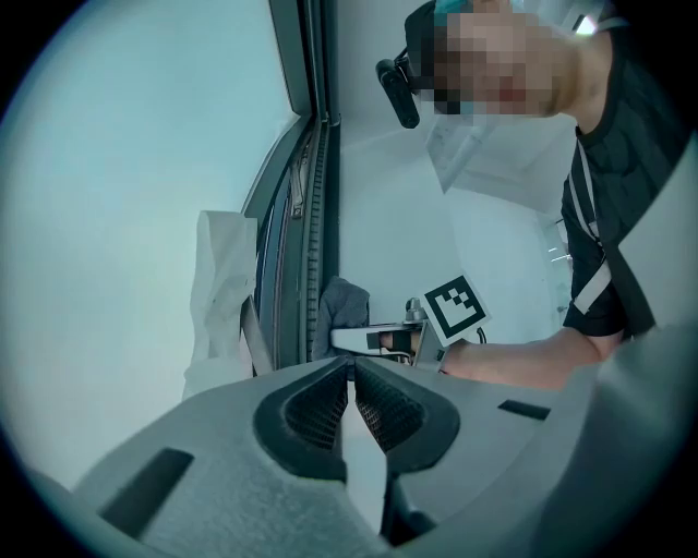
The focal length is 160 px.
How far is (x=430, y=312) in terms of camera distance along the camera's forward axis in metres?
0.160

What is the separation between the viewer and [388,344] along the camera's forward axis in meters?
0.183

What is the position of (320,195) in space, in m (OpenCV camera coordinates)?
(-0.056, -0.155, 0.287)

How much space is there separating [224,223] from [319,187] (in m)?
0.181

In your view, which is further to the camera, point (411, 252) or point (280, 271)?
point (411, 252)

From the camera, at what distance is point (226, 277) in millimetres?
184

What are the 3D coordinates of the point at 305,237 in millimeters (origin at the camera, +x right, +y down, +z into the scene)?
(-74, -70, 269)

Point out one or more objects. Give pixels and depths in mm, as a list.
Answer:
- cloth [343, 307]: 235 mm

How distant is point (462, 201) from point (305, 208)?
1.837 m

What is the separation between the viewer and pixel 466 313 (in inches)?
5.91

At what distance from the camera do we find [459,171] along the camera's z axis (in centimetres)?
86.9

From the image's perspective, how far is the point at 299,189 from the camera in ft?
0.963

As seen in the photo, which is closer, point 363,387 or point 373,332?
point 363,387

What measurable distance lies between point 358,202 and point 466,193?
1.832 metres

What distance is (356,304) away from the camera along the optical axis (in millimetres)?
238

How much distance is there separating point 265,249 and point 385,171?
33.1 centimetres

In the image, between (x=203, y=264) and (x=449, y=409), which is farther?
(x=203, y=264)

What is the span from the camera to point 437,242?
0.323 m
